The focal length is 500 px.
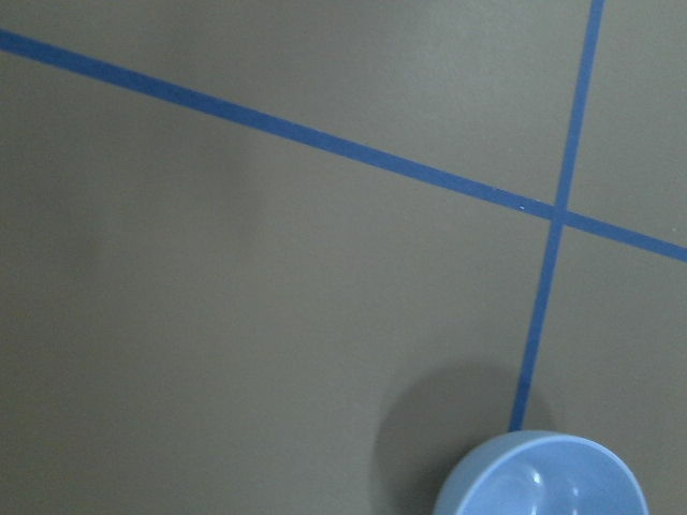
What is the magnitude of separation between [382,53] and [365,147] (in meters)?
0.060

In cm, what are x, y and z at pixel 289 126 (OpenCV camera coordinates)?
(-3.2, -7.9, 29.3)

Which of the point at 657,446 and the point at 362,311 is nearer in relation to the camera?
the point at 362,311

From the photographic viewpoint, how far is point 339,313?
11.95 inches

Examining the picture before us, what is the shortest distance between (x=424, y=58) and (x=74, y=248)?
0.769 ft

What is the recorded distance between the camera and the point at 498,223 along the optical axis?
1.074ft

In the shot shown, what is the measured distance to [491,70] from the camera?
0.324 m

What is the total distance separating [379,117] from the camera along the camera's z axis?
307 mm

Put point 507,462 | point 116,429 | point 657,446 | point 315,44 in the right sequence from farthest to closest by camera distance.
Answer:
1. point 657,446
2. point 507,462
3. point 315,44
4. point 116,429

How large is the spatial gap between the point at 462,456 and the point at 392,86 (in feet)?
0.789

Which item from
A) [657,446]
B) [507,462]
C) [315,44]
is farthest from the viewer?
[657,446]

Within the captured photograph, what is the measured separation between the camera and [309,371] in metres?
0.300

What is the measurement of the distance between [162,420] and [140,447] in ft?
0.062

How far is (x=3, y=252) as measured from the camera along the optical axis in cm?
26.2

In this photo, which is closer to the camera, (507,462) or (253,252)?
(253,252)

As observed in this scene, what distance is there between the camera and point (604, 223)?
0.346m

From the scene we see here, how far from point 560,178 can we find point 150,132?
0.262 meters

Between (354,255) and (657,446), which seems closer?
(354,255)

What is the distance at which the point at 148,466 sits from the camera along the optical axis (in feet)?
0.918

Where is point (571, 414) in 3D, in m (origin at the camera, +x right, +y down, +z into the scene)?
(0.157, 0.107, 0.343)

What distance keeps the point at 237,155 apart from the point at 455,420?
8.46 inches

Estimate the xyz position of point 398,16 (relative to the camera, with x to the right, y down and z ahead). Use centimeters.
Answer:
(3.4, -15.1, 30.9)

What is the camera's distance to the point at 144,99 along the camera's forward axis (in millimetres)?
275
